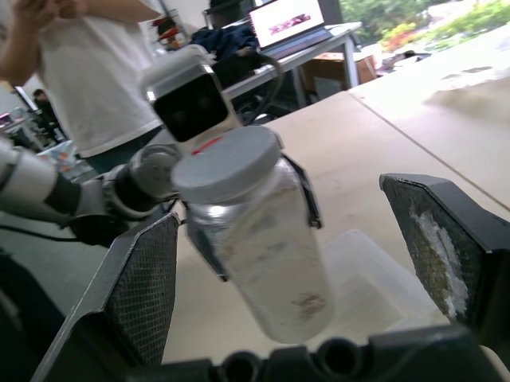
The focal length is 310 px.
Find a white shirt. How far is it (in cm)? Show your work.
Pixel: (92, 56)
Edge pixels: (50, 100), (150, 53)
Size in pixels = sqrt((150 - 50)^2 + (100 - 53)^2) = 110 px
True size ≈ 36.3 cm
Distance = focal length * true size / size in pixels = 310 * 36.3 / 110 = 102.3 cm
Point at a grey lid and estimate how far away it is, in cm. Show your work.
Pixel: (236, 159)
Edge pixels: (181, 194), (276, 135)
Size in pixels = sqrt((276 - 181)^2 + (194 - 135)^2) = 112 px
True size ≈ 4.6 cm
Distance = focal length * true size / size in pixels = 310 * 4.6 / 112 = 12.7 cm
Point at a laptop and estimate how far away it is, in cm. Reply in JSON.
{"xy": [288, 27], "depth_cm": 150.7}
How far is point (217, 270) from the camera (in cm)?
14.7
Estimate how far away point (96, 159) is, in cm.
106.4
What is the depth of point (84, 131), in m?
1.027
